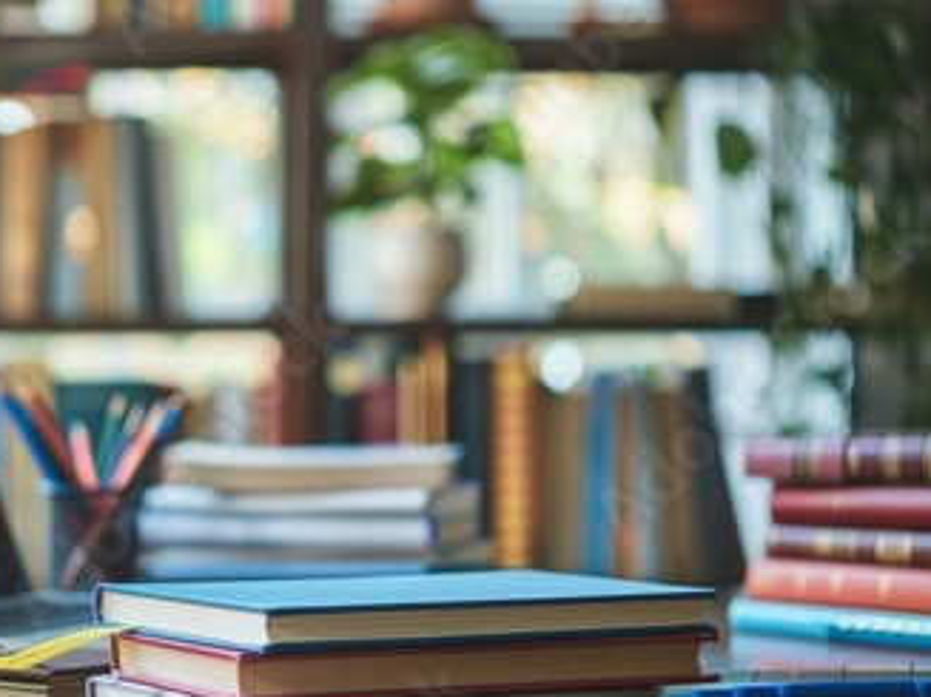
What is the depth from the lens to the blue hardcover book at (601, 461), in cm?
312.2
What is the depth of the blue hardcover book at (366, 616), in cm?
133.7
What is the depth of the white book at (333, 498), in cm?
198.9
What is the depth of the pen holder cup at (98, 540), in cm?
190.5
